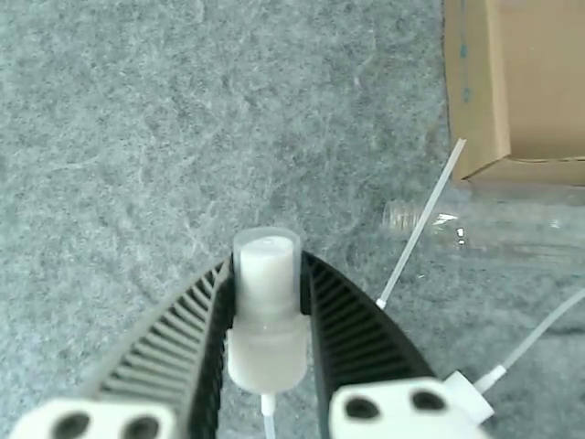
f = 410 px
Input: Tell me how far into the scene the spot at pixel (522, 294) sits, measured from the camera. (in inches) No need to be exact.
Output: 9in
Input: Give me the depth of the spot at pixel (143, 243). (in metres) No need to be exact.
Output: 0.25m
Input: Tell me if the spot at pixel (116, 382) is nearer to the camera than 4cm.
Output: no
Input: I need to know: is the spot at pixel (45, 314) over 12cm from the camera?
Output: yes
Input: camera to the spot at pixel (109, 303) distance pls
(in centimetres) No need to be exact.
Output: 24cm
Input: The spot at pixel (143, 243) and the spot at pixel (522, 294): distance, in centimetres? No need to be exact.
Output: 22cm
